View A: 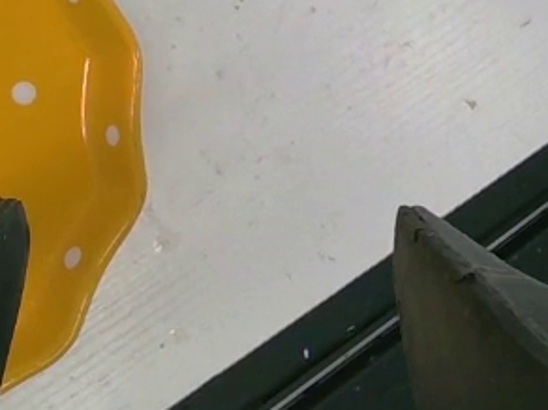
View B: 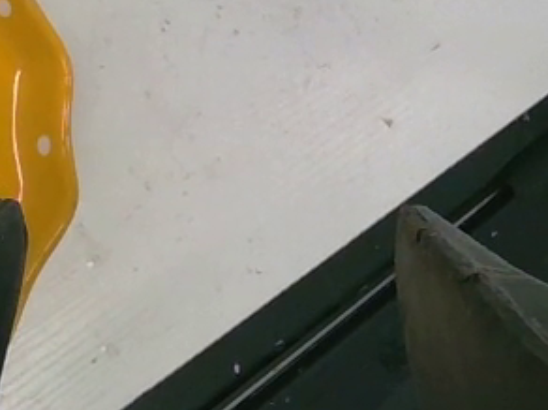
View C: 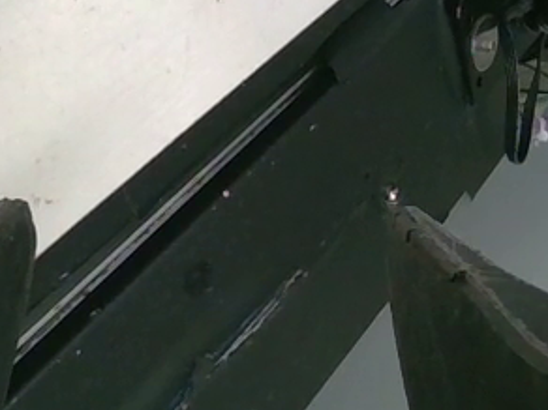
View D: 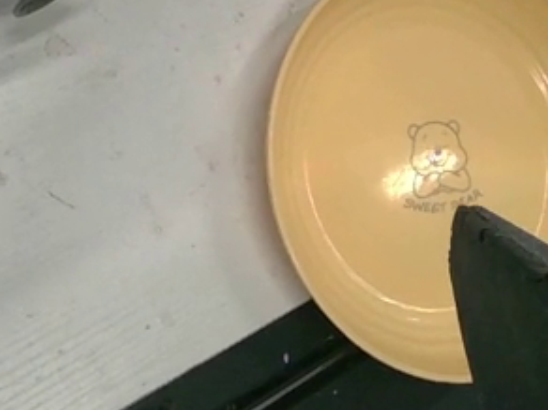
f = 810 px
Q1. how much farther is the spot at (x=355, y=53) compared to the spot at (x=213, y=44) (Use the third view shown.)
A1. 2.9 in

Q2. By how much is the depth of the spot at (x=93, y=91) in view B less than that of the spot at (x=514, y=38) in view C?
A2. 5.9 in

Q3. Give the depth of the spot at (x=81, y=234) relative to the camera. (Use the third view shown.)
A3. 10.9 in

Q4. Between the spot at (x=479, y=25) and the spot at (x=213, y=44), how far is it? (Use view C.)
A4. 7.8 in

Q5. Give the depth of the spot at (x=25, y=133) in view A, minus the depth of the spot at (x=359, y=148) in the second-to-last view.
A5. -5.3 in

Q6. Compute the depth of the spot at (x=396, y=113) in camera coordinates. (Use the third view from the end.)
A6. 15.8 in

